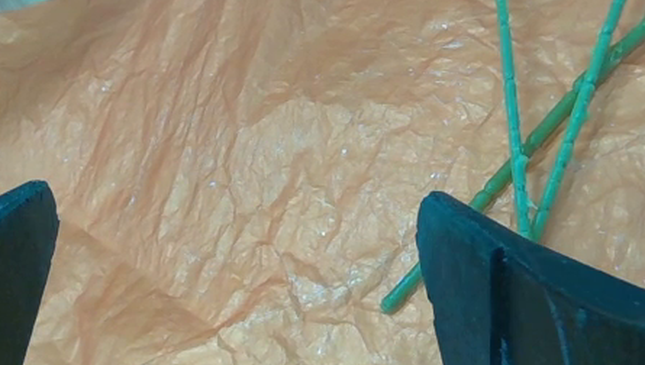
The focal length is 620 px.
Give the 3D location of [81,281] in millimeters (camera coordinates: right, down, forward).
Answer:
(-136, 56, 344)

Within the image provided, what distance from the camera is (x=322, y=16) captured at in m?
0.33

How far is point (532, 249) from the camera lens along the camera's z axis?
4.16 inches

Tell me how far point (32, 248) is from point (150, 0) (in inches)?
11.62

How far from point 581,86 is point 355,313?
0.13m

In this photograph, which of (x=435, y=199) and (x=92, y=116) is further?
(x=92, y=116)

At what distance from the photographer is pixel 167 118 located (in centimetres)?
35.5

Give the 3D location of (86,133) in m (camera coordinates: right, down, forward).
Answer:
(-0.150, -0.031, 0.381)

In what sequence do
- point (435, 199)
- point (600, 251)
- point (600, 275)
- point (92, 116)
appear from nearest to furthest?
point (600, 275), point (435, 199), point (600, 251), point (92, 116)

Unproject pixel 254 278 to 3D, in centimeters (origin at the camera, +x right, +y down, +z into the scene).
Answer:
(-3.3, 4.5, 30.0)

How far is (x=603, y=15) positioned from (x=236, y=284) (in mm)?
204

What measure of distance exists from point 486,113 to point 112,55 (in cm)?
24.3

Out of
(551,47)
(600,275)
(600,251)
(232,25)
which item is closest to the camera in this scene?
(600,275)

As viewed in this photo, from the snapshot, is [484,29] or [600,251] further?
[484,29]

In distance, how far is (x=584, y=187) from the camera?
25.4cm

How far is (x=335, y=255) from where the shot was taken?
0.944ft

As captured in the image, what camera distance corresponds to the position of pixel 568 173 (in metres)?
0.26

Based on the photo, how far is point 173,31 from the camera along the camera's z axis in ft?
1.22

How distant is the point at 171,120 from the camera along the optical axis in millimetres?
352

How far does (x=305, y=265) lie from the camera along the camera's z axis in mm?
292

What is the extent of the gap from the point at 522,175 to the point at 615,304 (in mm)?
180

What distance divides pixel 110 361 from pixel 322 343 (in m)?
0.12

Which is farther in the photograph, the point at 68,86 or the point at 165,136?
the point at 68,86
